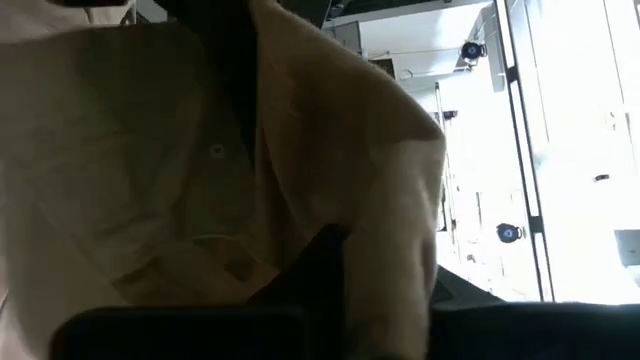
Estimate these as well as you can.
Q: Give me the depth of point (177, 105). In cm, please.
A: Somewhere near 16.9 centimeters.
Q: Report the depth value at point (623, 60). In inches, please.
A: Estimated at 100.9 inches.
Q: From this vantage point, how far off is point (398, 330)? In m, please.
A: Its depth is about 0.063 meters.
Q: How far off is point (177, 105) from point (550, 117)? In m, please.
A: About 3.766 meters, straight-line.
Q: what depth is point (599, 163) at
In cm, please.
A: The camera is 271.7 centimeters from point (599, 163).
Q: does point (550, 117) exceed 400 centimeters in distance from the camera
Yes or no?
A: No
